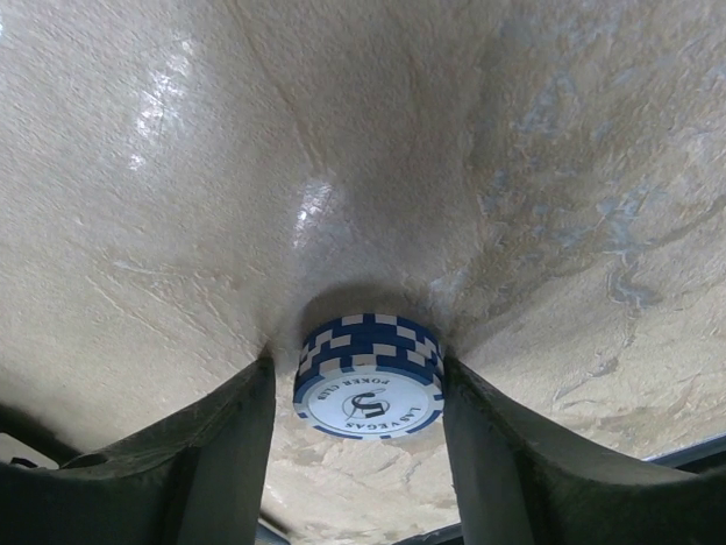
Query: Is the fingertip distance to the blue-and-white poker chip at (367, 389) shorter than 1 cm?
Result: no
